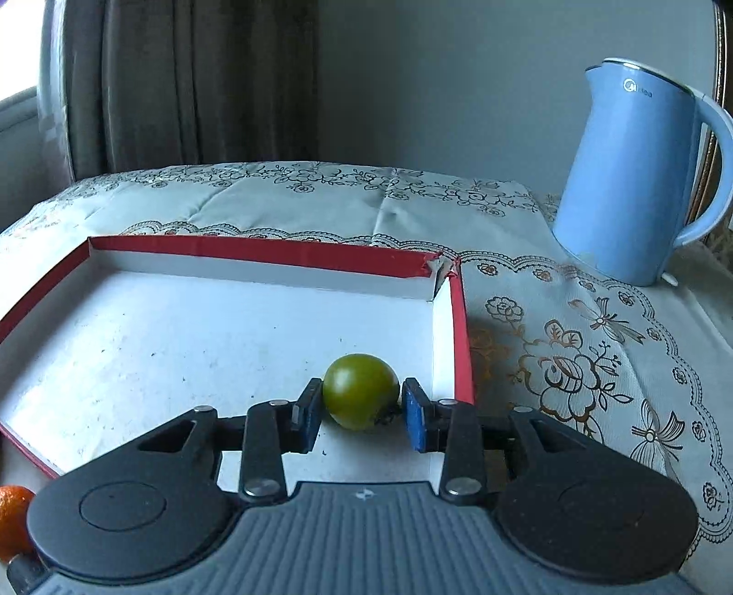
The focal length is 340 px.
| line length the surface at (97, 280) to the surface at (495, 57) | 1.011 m |
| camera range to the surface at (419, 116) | 0.925 m |
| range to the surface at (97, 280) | 0.238 m |
